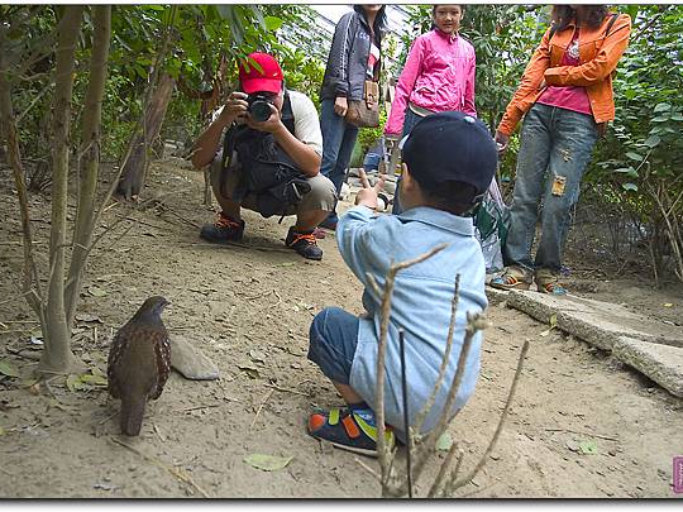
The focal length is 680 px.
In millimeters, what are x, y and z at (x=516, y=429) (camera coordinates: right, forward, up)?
(586, 2275, -579)

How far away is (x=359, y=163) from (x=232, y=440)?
10446 millimetres

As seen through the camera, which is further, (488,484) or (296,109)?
(296,109)

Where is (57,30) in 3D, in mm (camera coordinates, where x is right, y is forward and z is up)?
(-764, 1845, 606)

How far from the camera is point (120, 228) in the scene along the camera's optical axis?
3.69 meters

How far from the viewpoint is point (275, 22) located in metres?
2.40

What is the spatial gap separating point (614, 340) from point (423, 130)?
1580 millimetres

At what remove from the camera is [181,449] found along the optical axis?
175cm

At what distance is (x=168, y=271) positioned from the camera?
309 centimetres

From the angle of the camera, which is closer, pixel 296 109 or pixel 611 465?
pixel 611 465

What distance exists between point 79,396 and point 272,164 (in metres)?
2.03

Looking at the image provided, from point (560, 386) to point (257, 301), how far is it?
132cm

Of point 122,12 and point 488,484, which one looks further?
point 122,12

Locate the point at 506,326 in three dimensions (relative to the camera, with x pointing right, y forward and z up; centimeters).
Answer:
(86, 353, -37)

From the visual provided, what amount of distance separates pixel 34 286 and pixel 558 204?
2815mm

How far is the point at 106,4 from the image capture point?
69.8 inches

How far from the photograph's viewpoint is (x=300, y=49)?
5.86 m

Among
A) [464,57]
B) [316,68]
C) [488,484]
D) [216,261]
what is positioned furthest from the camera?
[316,68]

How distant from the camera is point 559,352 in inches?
124

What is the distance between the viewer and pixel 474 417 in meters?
2.29

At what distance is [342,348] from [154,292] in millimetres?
1167

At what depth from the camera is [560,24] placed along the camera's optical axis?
3.90 m

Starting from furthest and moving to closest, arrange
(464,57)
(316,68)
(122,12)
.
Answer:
(316,68)
(464,57)
(122,12)
